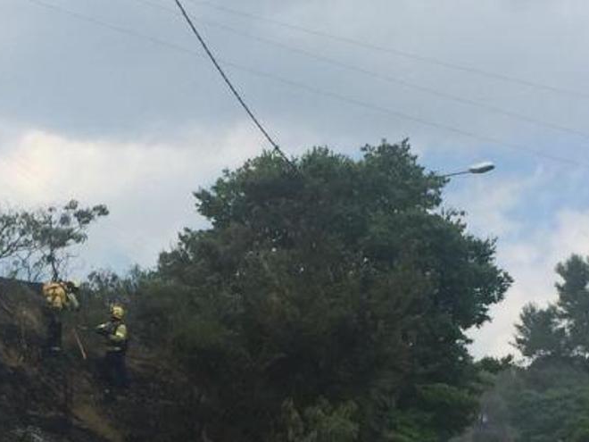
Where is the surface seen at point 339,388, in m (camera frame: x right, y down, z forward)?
(0.86, 3.22, 22.73)

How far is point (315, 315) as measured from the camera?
22.0 metres

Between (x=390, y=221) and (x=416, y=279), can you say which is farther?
(x=390, y=221)

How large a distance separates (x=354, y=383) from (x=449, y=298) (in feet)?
50.5

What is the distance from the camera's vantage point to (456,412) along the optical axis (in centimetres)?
3584

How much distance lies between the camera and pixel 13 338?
24542 millimetres

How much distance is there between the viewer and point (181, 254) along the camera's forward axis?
106ft

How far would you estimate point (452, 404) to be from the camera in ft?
116

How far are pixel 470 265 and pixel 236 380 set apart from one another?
17082 millimetres

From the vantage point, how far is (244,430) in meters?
22.4

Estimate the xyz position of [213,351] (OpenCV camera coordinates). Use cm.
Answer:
(-150, 243, 2199)

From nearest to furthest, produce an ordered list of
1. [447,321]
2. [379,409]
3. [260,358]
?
1. [260,358]
2. [379,409]
3. [447,321]

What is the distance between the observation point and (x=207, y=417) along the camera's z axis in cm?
2280

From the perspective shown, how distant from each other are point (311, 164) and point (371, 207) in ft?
8.12

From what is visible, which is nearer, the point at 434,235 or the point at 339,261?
the point at 339,261

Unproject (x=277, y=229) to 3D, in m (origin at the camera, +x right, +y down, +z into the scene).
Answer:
(-0.53, 0.25, 36.25)

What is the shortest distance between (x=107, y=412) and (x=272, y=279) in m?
4.79

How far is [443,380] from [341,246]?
12.7 metres

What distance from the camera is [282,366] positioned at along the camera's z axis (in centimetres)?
2255

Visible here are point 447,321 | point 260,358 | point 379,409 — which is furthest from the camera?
point 447,321

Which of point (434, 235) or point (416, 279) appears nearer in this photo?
point (416, 279)

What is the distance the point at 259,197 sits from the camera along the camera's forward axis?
38.2m

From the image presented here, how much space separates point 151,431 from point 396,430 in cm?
1062
